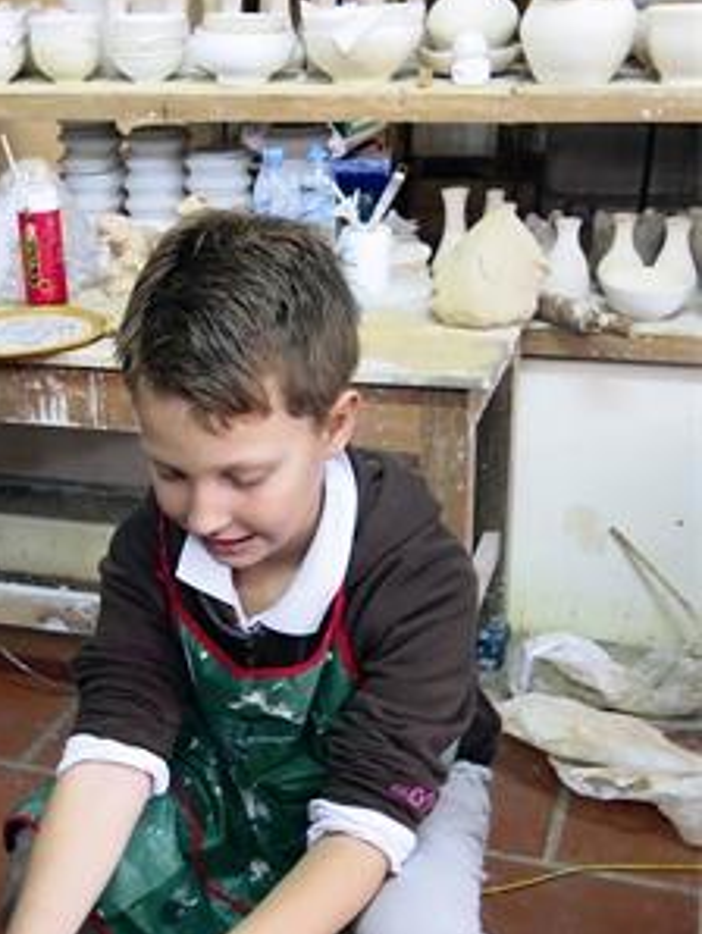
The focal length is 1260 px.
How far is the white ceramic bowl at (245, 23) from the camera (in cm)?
234.2
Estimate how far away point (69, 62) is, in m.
2.479
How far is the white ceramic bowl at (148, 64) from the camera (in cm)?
243.0
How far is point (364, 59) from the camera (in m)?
2.291
